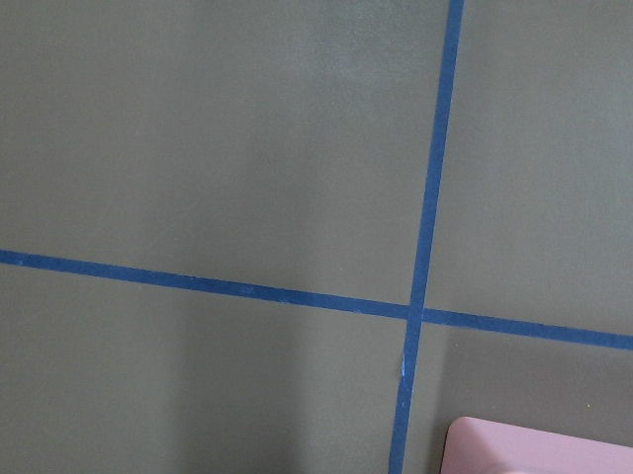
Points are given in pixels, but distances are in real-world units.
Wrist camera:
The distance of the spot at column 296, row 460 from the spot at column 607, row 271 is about 256 millimetres.
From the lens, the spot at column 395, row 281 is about 323 millimetres away.
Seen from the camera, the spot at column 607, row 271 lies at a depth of 318 millimetres.
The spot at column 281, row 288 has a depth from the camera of 326 millimetres.
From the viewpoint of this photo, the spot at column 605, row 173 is 319 millimetres away.
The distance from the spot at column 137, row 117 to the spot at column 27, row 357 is 194 millimetres.
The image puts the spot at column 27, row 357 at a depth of 332 millimetres.
